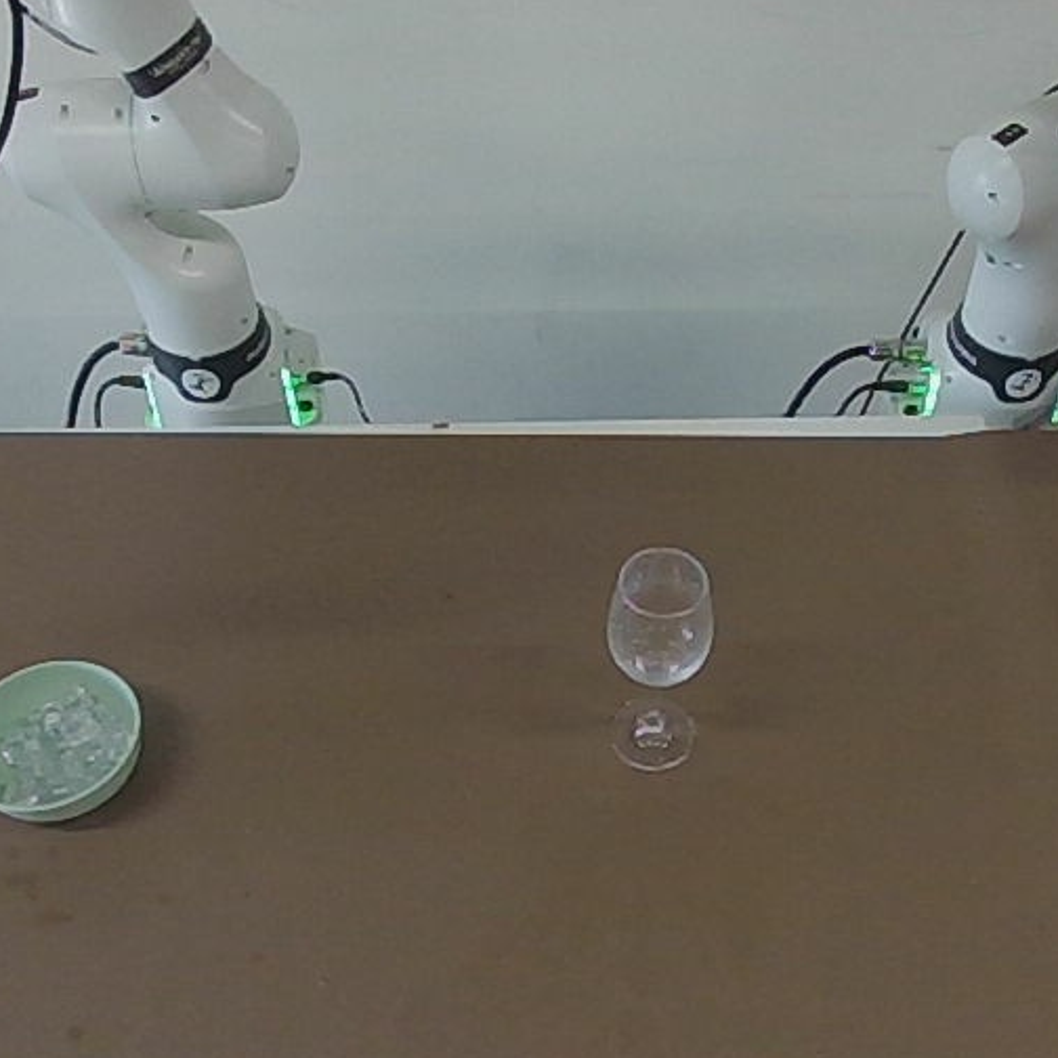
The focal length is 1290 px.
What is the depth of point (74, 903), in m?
0.95
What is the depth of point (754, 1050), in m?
0.90
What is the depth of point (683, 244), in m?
1.81
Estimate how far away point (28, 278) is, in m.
1.80
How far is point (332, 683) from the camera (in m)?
1.07
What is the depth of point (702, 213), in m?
1.77
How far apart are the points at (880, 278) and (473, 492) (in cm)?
92.9
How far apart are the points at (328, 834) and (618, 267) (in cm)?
113.0
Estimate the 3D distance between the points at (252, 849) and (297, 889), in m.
0.05
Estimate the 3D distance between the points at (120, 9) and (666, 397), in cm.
114.1
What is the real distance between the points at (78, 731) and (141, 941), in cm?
17.8
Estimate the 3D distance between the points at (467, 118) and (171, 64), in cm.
66.0
